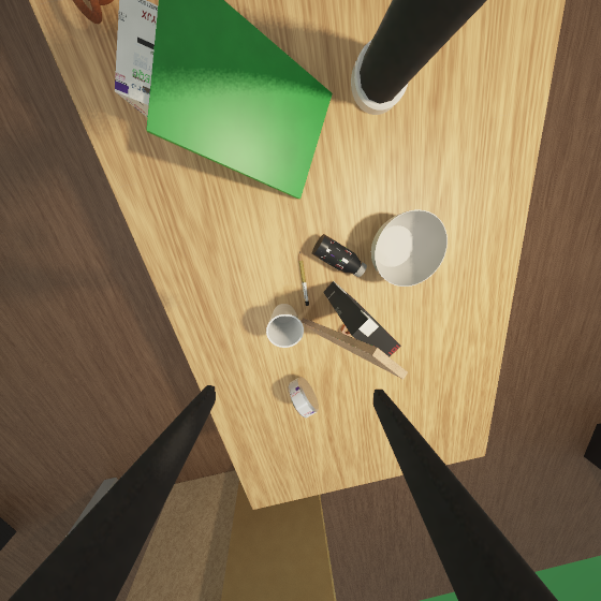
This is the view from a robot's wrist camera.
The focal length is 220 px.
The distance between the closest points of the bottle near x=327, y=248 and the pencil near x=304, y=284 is 0.9in.
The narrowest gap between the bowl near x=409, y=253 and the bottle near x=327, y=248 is 0.5in.
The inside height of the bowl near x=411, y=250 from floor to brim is 2.4in.
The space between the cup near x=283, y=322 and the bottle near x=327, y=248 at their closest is 4.5in.
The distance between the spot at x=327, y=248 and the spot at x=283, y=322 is 7.4in.
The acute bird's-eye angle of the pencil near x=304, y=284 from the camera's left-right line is 82 deg.
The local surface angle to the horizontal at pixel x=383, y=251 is 0 deg.
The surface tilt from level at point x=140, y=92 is 0 deg.
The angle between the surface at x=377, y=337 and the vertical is 90 deg.
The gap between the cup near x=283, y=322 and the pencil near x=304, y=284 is 1.0in.
